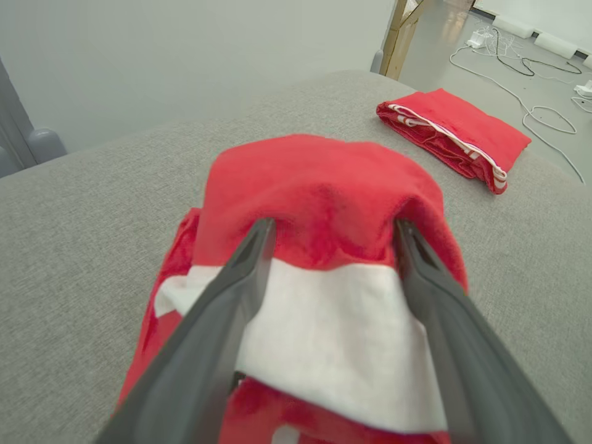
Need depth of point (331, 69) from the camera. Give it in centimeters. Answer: 86.3 cm
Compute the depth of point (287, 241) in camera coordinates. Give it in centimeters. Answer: 10.1 cm
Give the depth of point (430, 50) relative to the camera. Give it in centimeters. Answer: 204.8 cm
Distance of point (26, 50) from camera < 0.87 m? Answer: yes
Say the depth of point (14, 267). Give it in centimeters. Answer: 19.3 cm
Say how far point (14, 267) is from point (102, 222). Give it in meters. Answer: 0.053 m
